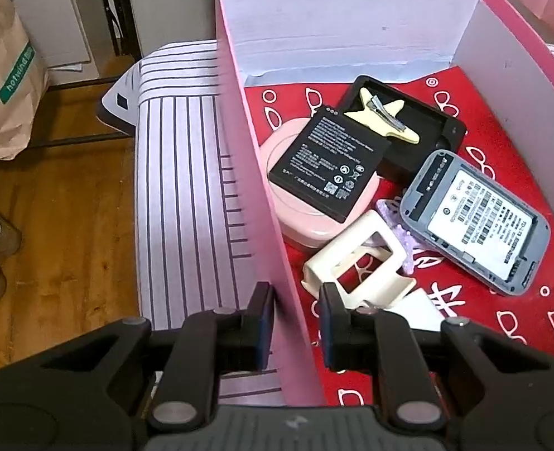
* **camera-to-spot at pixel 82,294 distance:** 90.4 centimetres
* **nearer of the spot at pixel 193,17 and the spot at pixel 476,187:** The spot at pixel 476,187
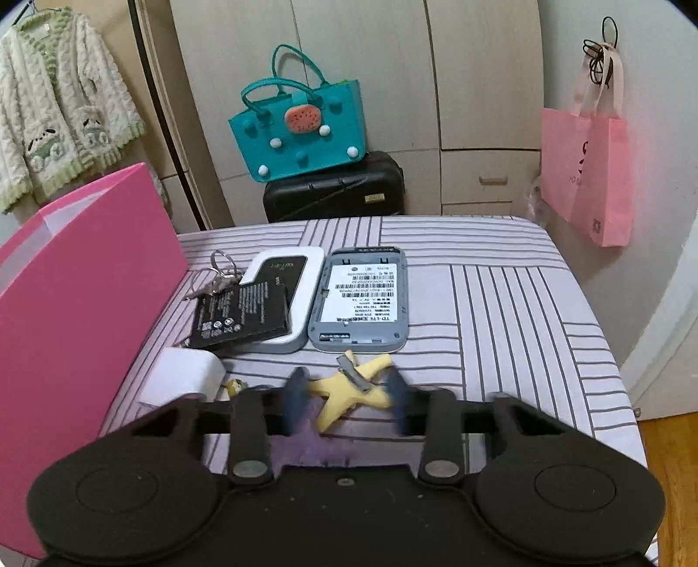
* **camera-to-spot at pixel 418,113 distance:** 80.7 centimetres
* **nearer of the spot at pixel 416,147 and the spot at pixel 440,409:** The spot at pixel 440,409
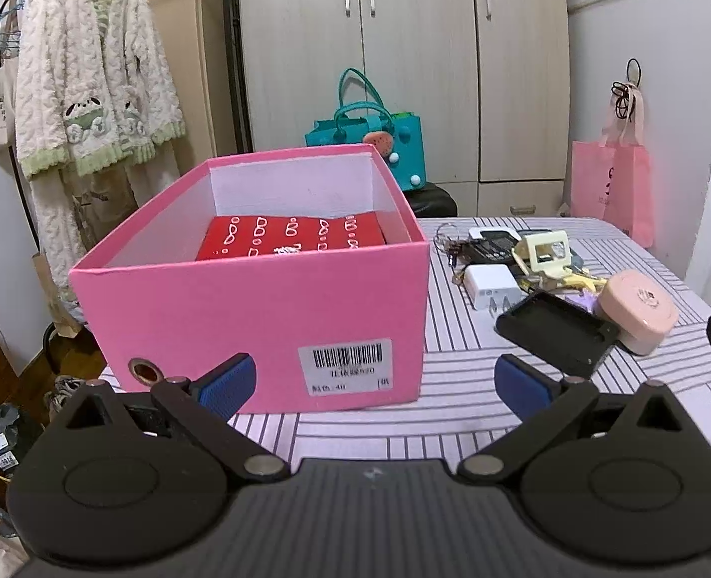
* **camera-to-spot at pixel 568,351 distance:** 23.6 centimetres
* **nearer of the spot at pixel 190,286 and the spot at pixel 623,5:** The spot at pixel 190,286
